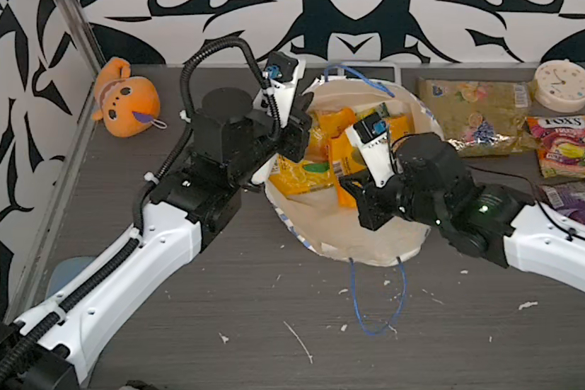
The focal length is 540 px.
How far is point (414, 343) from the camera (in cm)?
85.0
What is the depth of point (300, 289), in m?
0.908
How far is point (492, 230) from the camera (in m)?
0.568
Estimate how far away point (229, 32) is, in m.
1.215
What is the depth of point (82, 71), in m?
1.231
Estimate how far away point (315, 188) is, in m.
1.004
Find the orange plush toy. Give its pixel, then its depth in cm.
(127, 102), 105.2 cm
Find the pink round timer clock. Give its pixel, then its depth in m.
(562, 85), 1.168 m
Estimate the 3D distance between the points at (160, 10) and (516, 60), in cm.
82.4
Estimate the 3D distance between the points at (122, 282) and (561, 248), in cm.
41.7
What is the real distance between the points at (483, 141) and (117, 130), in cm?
71.7
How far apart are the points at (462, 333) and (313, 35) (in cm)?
69.3
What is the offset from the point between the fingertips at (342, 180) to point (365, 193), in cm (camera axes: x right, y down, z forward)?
2.8, 0.4, -11.0
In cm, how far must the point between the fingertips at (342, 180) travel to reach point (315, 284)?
22.0
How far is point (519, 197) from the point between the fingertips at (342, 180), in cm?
28.5
